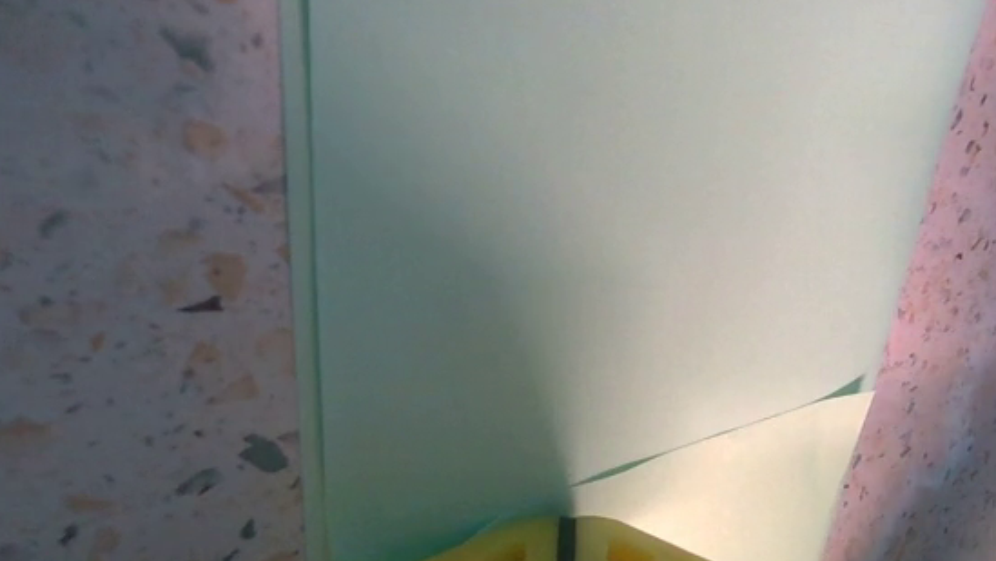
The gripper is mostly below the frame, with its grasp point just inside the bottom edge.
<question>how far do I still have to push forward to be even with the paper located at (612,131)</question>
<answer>around 10 mm</answer>
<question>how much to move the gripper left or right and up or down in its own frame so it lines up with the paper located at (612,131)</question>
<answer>5 mm right, 53 mm up</answer>
